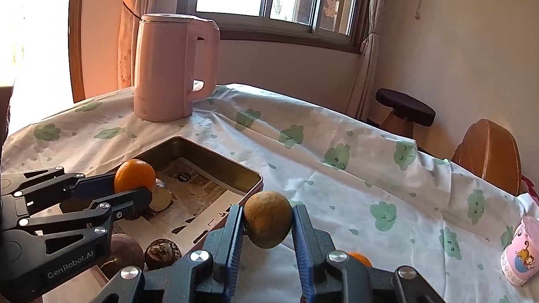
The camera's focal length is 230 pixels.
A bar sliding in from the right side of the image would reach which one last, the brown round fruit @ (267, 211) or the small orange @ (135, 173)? the small orange
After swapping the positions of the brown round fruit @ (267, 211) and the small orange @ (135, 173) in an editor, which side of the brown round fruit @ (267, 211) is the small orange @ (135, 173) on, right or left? right
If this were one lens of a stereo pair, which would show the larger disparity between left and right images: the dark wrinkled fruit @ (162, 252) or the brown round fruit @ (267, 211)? the brown round fruit
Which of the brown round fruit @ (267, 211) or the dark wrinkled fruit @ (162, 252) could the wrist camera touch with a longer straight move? the dark wrinkled fruit
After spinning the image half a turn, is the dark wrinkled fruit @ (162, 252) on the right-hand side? yes
